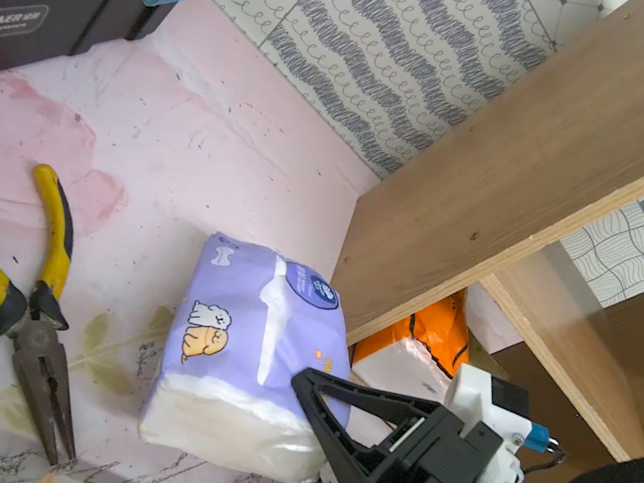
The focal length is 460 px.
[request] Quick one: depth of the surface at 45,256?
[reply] 27.7 cm
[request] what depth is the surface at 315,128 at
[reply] 60.9 cm
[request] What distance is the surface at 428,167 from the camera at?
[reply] 50.6 cm
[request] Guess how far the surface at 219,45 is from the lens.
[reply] 53.1 cm
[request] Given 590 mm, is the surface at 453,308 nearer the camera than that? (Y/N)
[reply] Y
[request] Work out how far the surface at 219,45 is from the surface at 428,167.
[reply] 25.9 cm
